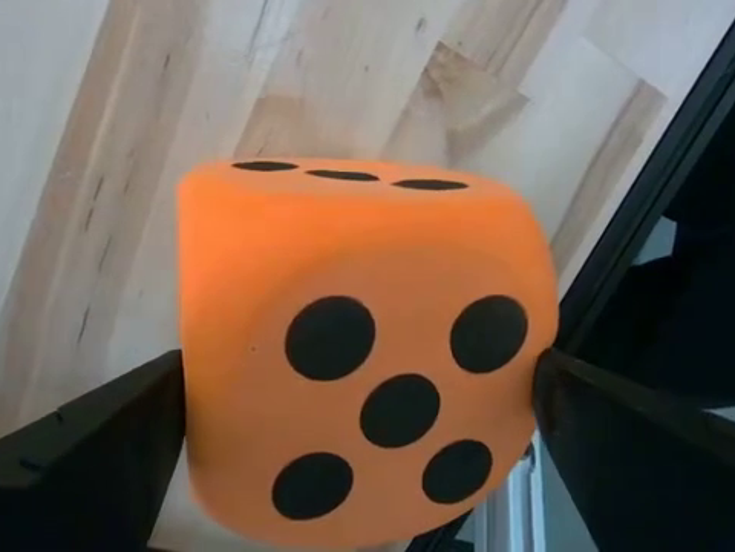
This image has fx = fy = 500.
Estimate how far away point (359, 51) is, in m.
0.150
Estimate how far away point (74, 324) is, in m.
0.161
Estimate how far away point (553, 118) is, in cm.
17.1
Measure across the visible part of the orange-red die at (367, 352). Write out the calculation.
True size ≈ 7.1 cm
Opposite edges: (184, 352), (539, 352)
Size in the image = 539 - 184 = 355 px
